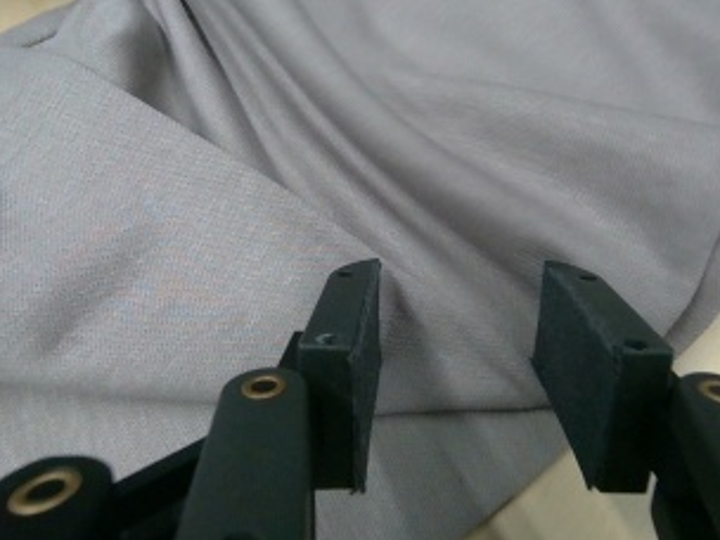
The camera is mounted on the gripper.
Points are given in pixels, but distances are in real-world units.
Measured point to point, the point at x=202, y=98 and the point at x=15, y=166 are 5 centimeters apart.
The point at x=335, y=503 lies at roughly 9 centimeters from the camera.
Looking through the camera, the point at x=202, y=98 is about 14 centimeters away.
